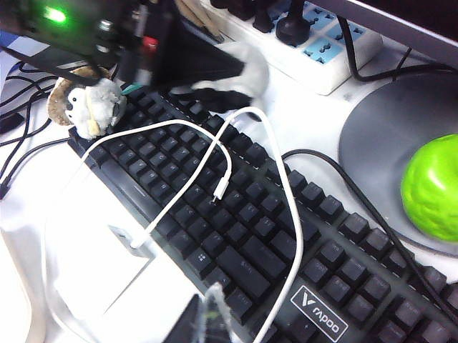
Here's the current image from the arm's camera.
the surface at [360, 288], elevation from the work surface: 3cm
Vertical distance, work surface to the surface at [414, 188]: 6cm
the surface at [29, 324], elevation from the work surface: 5cm
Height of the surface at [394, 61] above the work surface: 0cm
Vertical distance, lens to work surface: 29cm
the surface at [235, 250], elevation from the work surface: 3cm
